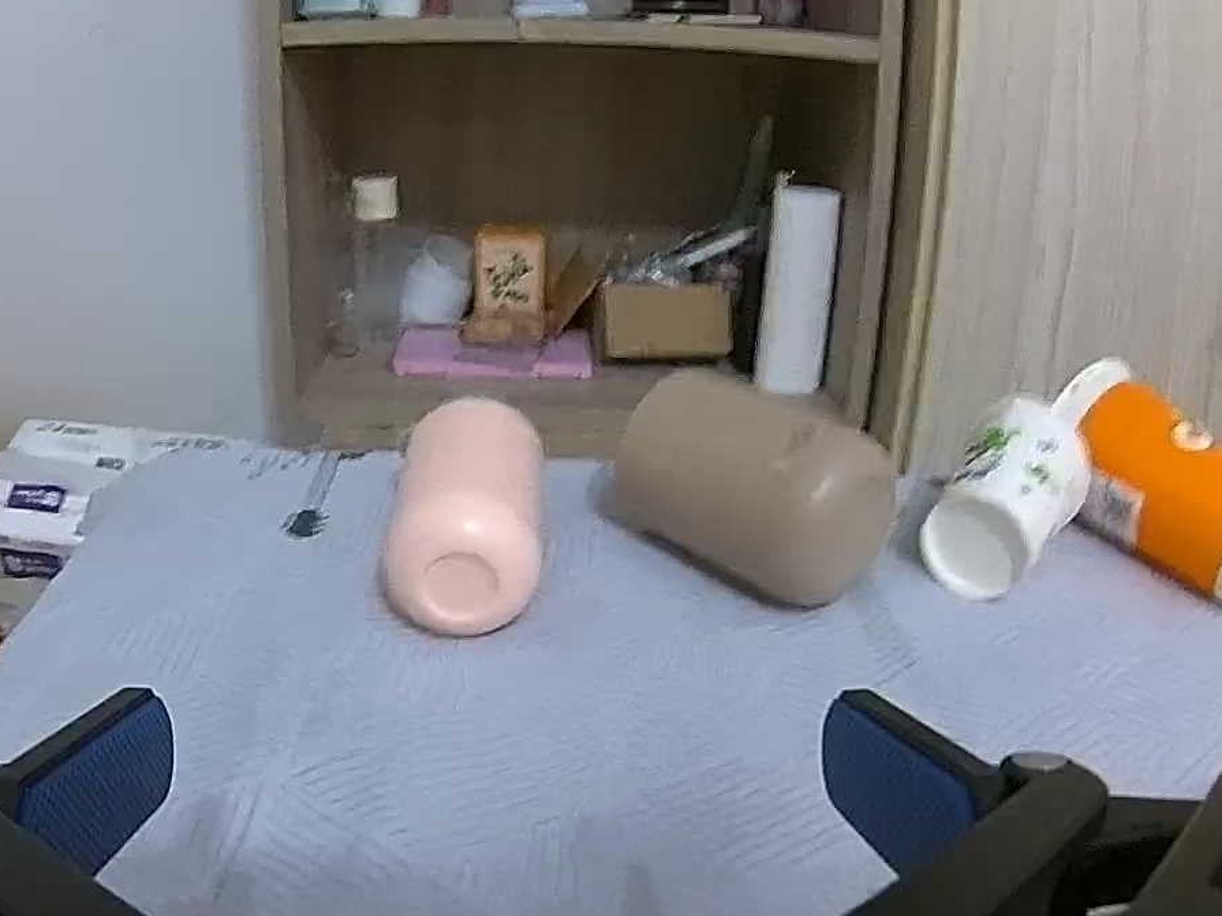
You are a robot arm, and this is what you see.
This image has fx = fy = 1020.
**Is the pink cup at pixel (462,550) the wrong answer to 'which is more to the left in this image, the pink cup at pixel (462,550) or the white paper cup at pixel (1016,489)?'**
No

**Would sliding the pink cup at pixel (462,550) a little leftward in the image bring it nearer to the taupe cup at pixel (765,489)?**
No

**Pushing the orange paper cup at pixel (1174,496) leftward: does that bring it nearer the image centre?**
Yes

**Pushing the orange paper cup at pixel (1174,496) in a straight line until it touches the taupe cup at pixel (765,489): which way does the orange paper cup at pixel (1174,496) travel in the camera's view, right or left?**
Left

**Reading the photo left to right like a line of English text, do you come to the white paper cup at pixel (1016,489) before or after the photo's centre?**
After

